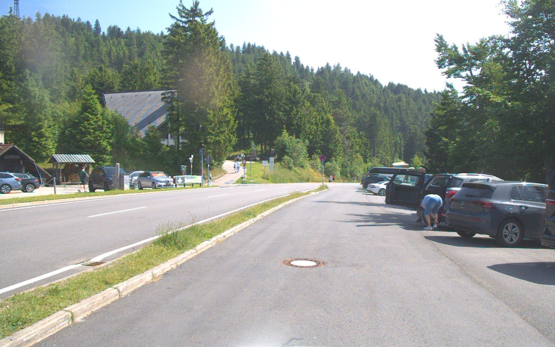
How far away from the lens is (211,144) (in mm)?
60309

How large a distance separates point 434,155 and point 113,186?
127 ft

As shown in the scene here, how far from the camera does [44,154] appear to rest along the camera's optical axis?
4928 cm

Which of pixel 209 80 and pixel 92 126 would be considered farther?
pixel 209 80

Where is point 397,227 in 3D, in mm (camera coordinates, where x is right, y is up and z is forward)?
(3371, -1452, 13295)

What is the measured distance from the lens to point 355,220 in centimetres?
1520

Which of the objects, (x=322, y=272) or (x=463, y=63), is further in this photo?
(x=463, y=63)

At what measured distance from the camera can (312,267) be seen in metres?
7.97

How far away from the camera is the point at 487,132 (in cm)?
2033

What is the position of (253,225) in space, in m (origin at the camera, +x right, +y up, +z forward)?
(-0.68, -1.39, 13.29)

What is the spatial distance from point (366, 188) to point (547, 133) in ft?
87.5

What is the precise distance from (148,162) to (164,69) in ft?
61.3

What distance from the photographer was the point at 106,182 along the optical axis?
30377mm

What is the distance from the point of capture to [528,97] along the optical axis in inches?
681

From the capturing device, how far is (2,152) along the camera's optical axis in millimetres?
43133

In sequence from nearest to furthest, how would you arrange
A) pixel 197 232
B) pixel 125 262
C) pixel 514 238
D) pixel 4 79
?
pixel 125 262 → pixel 197 232 → pixel 514 238 → pixel 4 79

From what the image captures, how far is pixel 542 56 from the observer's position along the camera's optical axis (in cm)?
1815

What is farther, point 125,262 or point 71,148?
point 71,148

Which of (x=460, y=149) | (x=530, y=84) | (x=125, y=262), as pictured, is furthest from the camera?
(x=460, y=149)

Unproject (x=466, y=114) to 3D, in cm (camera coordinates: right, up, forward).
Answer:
(1111, 331, 2774)

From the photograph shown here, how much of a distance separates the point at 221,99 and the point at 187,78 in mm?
5017

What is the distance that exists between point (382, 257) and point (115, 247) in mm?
4978

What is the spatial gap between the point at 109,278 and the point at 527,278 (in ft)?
19.8
